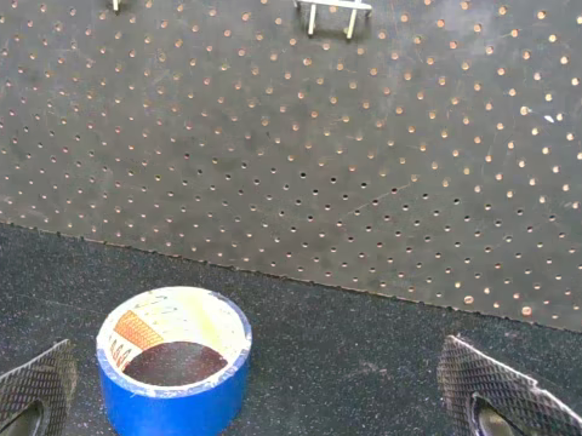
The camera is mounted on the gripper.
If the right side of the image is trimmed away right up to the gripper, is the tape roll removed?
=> no
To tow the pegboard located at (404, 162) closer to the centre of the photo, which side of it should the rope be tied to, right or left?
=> left
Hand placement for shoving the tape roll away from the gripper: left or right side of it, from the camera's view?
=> right
